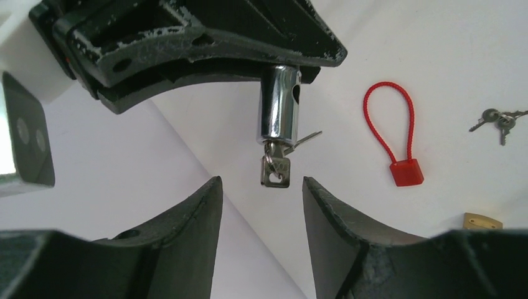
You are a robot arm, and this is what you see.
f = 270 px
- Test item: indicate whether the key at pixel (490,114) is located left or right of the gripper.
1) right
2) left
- 1
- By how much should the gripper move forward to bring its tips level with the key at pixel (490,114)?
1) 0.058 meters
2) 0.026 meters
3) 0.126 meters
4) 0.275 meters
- 3
